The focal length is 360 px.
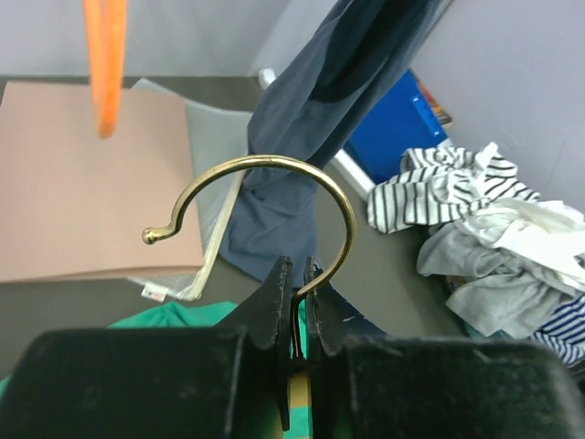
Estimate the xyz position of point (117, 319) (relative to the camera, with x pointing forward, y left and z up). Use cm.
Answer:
(38.9, 19.7, -10.9)

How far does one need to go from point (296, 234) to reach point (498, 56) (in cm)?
59.3

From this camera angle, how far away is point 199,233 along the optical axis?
1.502ft

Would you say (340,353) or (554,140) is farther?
(554,140)

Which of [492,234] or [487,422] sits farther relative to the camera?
[492,234]

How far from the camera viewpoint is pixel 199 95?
0.632 metres

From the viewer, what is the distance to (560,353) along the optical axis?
511 millimetres

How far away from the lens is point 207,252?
1.506 ft

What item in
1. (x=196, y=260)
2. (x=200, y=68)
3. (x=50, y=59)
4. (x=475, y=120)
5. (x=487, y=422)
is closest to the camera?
(x=487, y=422)

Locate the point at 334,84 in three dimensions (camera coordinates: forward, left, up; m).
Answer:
(0.364, -0.038, 0.138)

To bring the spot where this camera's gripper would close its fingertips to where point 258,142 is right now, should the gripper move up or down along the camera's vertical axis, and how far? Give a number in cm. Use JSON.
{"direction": "up", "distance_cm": 11.2}

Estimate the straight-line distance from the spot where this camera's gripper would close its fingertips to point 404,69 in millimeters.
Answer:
292

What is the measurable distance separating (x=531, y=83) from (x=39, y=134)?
2.774 ft

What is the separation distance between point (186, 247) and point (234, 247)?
2.53 inches

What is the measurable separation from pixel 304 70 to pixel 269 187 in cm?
20.6

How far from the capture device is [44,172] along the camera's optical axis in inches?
17.06

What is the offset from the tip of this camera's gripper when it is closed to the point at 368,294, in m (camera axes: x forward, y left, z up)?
(0.395, -0.108, -0.095)

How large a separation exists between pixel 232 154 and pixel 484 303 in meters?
0.430

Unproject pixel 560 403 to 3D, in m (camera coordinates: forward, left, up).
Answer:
(0.030, -0.022, -0.016)

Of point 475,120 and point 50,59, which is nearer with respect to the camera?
point 50,59

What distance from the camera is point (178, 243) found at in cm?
43.7

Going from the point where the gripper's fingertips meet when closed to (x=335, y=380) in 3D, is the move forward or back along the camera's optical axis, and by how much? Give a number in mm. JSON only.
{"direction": "back", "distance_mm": 111}

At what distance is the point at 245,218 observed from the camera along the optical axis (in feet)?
1.604

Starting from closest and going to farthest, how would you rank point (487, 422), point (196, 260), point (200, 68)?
point (487, 422)
point (196, 260)
point (200, 68)

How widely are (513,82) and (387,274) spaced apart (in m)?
0.493

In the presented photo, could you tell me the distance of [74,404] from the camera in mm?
30

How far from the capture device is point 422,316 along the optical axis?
22.16 inches
